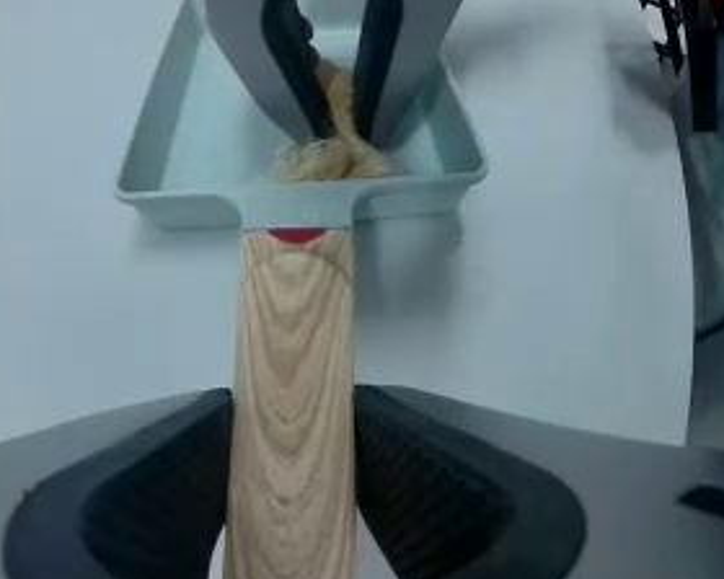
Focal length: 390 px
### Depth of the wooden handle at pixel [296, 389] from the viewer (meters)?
About 0.106 meters

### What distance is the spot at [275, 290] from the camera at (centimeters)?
About 11.5 centimeters

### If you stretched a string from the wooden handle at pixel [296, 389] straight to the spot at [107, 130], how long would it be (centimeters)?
About 20.6 centimeters

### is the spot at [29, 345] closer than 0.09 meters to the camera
No

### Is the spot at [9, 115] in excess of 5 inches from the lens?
Yes

